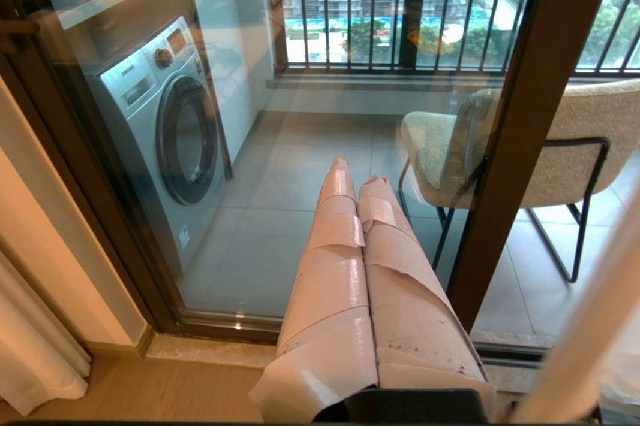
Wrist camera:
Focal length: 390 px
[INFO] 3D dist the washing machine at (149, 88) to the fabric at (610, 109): 109.8 cm
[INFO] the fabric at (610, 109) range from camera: 97.6 cm
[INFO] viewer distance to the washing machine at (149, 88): 77.1 cm
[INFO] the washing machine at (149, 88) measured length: 45.5 cm
